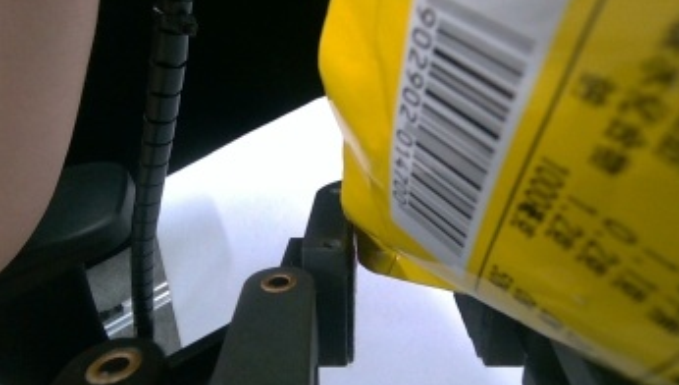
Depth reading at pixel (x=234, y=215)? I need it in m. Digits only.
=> 0.347
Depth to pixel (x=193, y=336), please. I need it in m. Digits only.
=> 0.272
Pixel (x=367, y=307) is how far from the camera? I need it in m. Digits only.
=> 0.246
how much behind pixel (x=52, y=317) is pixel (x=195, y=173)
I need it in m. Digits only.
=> 0.104
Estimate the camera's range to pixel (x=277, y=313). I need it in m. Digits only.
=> 0.067
